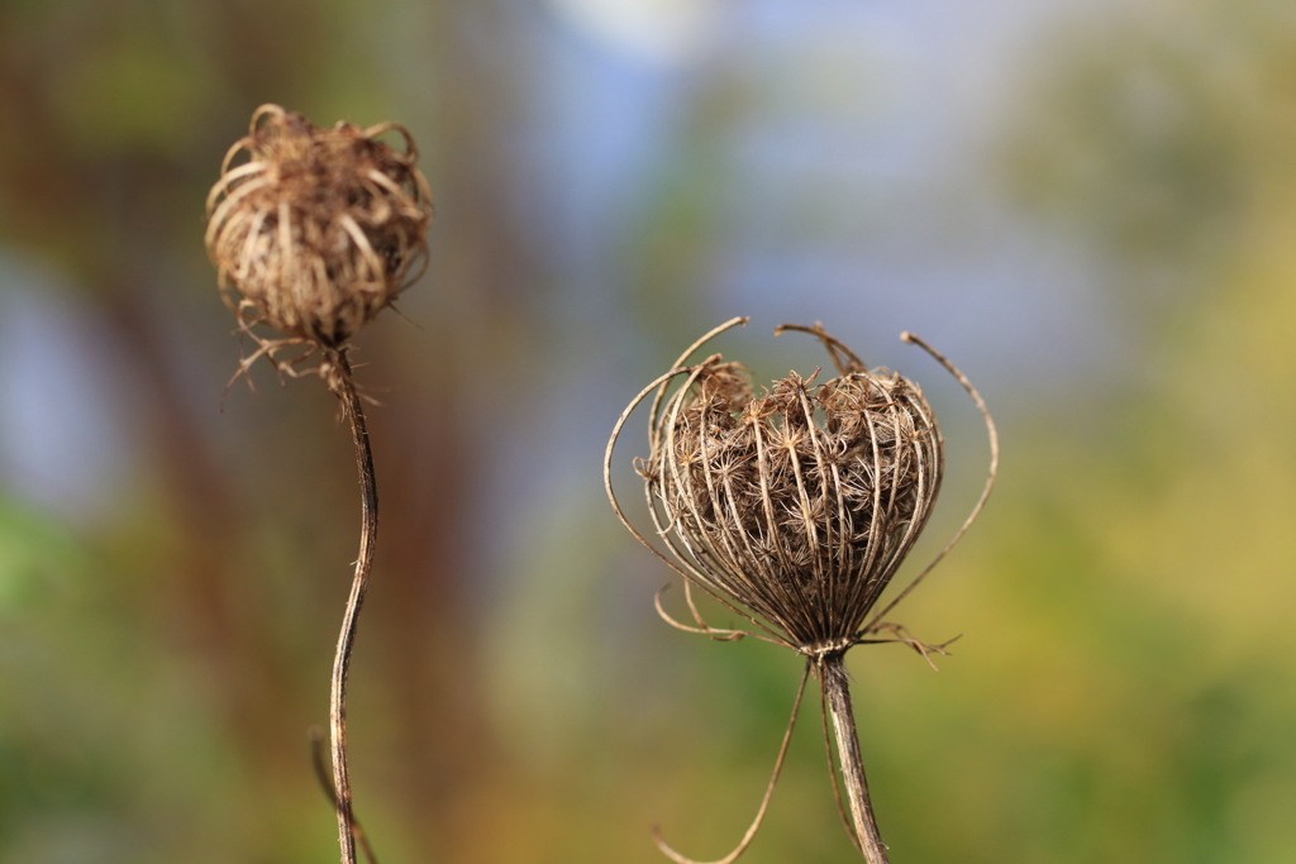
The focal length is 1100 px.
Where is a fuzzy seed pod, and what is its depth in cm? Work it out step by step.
Pixel: (796, 488)
Opposite edges: (641, 466), (930, 509)
Size in the image = √((930 - 641)² + (509 - 466)²) = 292 px
True size ≈ 3.6 cm
Depth = focal length × true size / size in the image = 1100 × 3.6 / 292 = 13.6 cm
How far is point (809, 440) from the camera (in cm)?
13.3
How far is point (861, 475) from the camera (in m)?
0.134
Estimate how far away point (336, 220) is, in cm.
11.3
